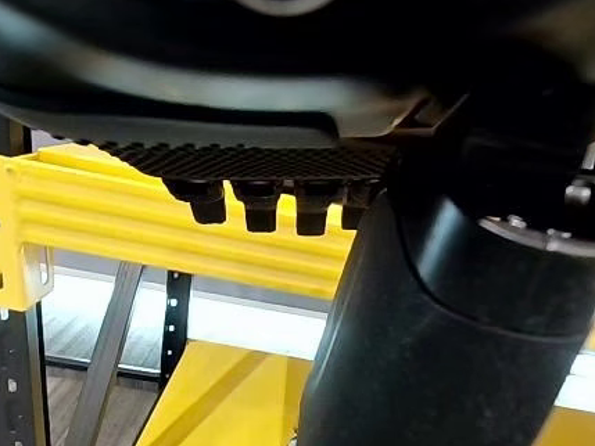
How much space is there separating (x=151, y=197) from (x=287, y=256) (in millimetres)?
89

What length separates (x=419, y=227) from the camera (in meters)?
0.063

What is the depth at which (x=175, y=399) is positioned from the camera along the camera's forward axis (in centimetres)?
57.9

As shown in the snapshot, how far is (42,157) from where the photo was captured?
0.261 metres

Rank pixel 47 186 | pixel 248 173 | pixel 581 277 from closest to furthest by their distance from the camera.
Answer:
pixel 581 277 < pixel 248 173 < pixel 47 186

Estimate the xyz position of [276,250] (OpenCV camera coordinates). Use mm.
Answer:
(-13, 17, 261)

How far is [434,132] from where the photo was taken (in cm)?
6.5

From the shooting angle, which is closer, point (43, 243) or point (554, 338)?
point (554, 338)

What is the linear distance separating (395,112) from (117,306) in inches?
20.90

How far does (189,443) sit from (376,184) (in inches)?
20.03

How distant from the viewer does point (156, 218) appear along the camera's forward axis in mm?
254

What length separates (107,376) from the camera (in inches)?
19.06

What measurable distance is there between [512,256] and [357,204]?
0.067m

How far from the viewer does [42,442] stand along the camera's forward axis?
34.7 centimetres

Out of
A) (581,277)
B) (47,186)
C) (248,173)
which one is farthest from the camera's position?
(47,186)

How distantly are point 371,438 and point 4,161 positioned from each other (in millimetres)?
268

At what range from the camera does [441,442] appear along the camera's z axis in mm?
66

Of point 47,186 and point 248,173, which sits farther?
point 47,186

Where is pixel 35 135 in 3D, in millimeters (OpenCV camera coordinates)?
(-160, -53, 261)

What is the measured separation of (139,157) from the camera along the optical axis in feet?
0.244

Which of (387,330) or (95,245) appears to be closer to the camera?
(387,330)

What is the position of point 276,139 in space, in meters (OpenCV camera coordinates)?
(-0.003, -0.012, 0.062)

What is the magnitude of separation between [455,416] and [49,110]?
75 millimetres
